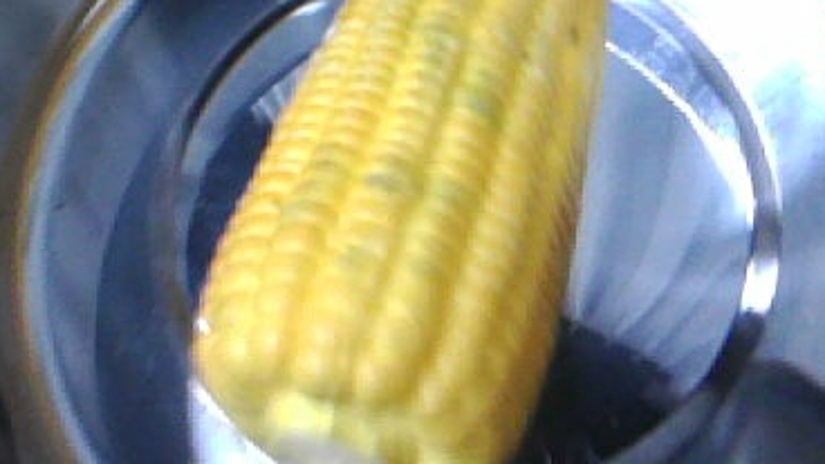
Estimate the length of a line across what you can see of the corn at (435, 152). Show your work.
Physical size ≈ 5.0 cm
Endpoints: (290, 104), (577, 199)
Size in the image = √((577 - 290)² + (199 - 104)²) = 302 px
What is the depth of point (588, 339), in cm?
22.2
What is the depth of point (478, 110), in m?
0.172
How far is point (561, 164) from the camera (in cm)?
17.8
